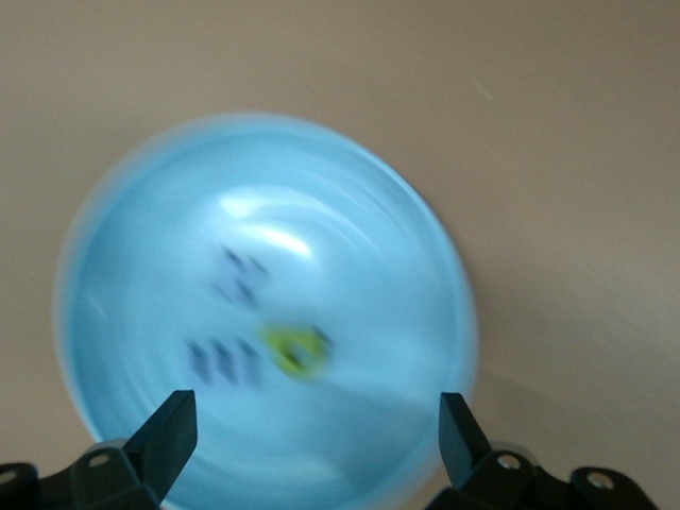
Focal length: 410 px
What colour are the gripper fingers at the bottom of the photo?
The gripper fingers are black.
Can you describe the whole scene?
A shiny, light blue round dish sits on a plain tan surface. Inside it are a small yellow-green piece and some blurry shapes with dark edges. Two black gripper fingers reach in from the bottom corners.
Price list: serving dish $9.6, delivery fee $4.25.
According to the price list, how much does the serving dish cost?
$9.6
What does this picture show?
A blurry view of a round light blue dish holding a small yellow-green piece and some dark-edged shapes, with two black gripper fingers in front.
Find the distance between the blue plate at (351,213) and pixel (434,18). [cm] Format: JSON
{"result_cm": 10.4}
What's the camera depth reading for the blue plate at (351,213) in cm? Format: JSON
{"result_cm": 19.9}
